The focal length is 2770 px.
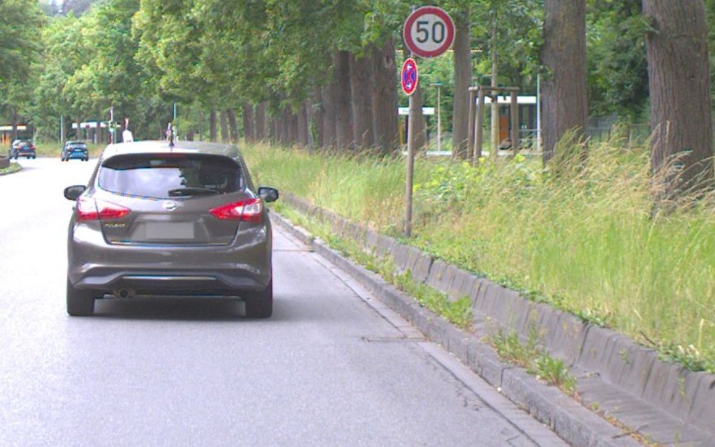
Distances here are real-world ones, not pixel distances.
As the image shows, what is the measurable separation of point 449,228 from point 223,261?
8773 millimetres

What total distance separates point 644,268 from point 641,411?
2908mm

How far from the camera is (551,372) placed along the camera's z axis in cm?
1685

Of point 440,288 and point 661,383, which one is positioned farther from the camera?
point 440,288

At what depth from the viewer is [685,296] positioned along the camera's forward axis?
15.9 metres

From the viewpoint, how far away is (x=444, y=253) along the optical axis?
28.3 meters

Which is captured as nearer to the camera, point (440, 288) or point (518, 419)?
point (518, 419)

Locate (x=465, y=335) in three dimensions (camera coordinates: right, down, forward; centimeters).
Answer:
(81, 84, 2107)

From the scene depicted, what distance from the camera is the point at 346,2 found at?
2290 inches

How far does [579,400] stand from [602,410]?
24.0 inches

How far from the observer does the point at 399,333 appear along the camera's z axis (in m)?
22.5

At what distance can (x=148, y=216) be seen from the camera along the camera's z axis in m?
22.6

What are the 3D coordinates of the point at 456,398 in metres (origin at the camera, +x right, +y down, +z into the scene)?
(0.59, 1.05, 16.82)

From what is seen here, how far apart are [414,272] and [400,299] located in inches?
52.2

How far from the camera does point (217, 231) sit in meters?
22.5

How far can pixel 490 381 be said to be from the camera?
1790 centimetres

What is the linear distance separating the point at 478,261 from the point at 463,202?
26.1 feet

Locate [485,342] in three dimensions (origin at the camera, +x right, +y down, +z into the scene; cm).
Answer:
(89, 83, 1944)

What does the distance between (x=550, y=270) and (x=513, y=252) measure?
212 cm

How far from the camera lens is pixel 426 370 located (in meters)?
18.9
